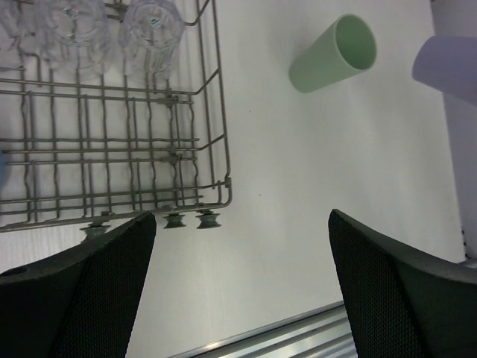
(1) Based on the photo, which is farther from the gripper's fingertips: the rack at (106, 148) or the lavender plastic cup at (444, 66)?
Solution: the lavender plastic cup
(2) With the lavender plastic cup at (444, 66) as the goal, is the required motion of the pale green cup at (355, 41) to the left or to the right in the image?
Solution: right
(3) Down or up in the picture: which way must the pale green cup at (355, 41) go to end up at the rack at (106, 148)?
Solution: down
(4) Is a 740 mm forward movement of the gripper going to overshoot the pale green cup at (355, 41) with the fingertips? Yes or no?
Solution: yes
